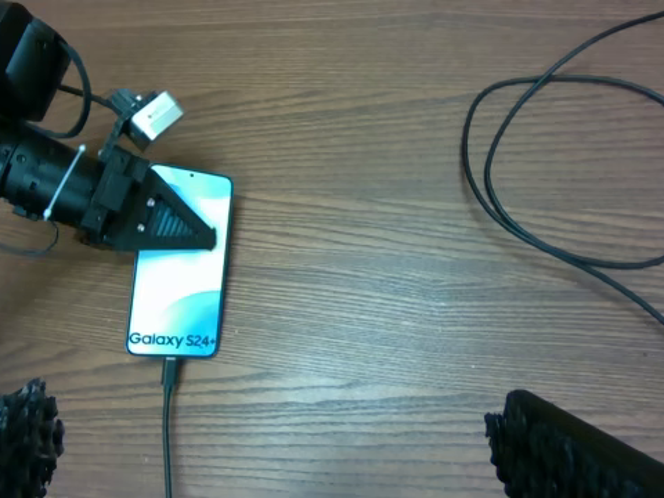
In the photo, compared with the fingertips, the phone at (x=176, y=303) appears higher.
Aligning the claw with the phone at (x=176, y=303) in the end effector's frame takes 9.3 cm left and 12.9 cm down.
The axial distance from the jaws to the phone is 25.2 cm.
